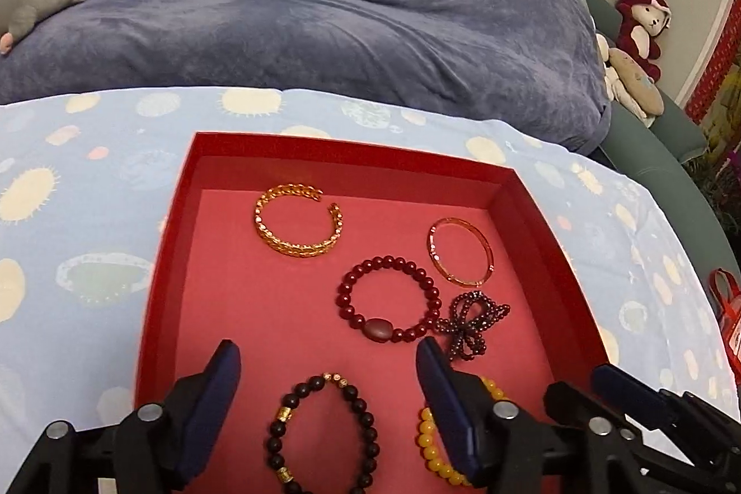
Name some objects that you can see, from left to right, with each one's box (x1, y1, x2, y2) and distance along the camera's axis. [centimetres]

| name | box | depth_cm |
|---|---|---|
| thin gold bangle | [254, 184, 343, 258] | 20.9 |
| dark red bead bracelet | [336, 255, 442, 343] | 18.5 |
| thin gold bangle | [417, 377, 505, 486] | 15.1 |
| dark beaded bow | [435, 290, 510, 361] | 18.9 |

